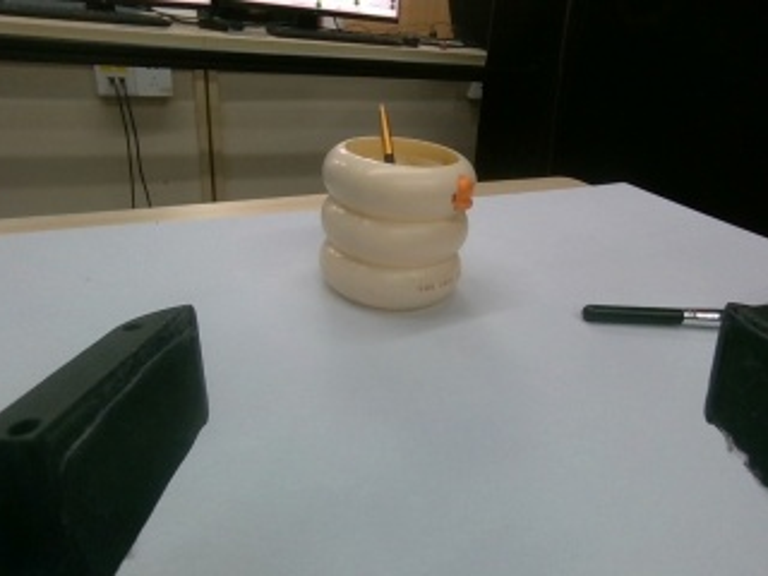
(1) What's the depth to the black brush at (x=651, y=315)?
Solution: It's roughly 37.2 cm from the lens.
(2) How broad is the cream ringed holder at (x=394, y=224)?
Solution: 9.5 cm wide.
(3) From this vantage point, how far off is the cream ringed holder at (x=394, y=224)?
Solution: 32.4 cm, roughly.
